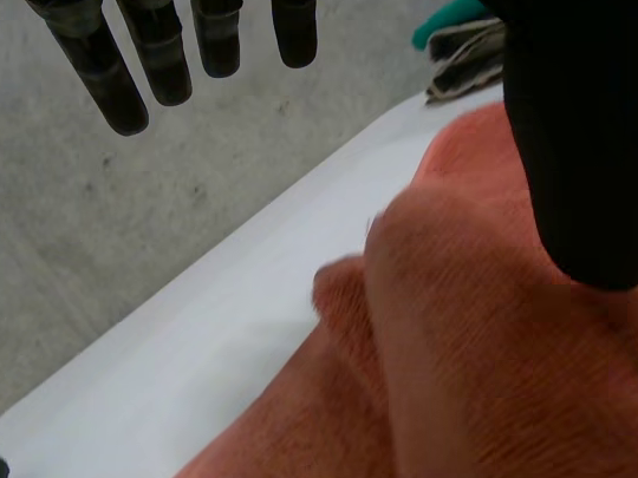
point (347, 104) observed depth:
32.1 in
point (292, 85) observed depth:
29.4 in
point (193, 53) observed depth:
25.3 in
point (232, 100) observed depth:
26.7 in
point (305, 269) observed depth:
13.0 in
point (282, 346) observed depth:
9.6 in
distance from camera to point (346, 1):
33.1 in
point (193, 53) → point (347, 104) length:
11.3 in
